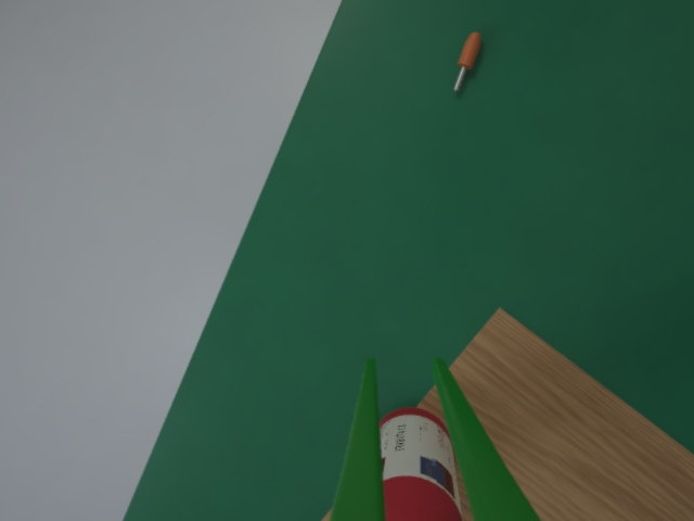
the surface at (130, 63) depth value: 1277 mm.
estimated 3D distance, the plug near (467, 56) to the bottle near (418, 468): 279 mm.
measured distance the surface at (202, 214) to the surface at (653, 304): 1122 mm.
